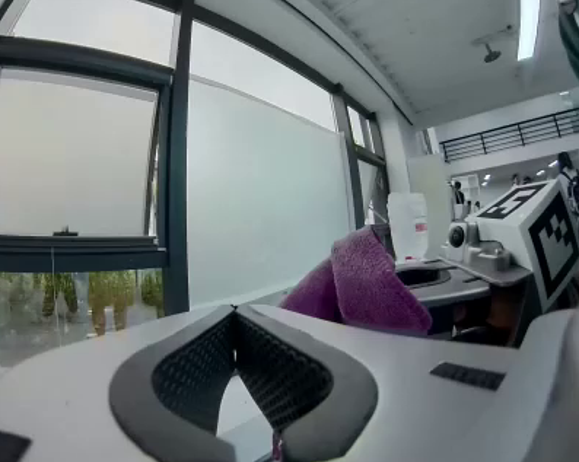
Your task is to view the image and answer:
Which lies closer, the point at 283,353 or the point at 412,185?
the point at 283,353

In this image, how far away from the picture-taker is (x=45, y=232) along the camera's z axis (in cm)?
54.6

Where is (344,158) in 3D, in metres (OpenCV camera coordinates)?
(0.538, -0.668, 2.039)

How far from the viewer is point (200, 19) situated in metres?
0.93

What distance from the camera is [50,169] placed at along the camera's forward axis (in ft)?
1.74

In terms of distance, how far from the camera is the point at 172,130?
0.77 metres

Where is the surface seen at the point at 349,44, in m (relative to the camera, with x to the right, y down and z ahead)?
(0.623, -1.589, 1.576)

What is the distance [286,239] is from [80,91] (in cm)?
139.6

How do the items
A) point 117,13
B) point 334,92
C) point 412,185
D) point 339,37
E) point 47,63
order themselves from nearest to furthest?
1. point 47,63
2. point 117,13
3. point 339,37
4. point 334,92
5. point 412,185

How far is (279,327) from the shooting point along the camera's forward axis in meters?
0.09

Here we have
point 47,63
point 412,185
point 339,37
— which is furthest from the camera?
point 412,185

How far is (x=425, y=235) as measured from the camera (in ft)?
4.83

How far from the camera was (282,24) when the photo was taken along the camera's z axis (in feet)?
3.98

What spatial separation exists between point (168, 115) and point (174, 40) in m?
0.51

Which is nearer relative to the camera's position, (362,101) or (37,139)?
(37,139)

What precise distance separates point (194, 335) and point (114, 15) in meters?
1.49

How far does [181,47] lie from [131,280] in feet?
3.82

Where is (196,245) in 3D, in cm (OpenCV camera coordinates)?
(-42.4, 7.6, 95.7)

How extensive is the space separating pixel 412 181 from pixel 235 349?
293.3 cm

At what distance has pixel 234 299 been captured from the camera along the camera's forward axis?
1.13m

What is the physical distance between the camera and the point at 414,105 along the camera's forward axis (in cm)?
302.1

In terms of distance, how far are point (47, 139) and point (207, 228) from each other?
83.8 cm

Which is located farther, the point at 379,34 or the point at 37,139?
the point at 379,34
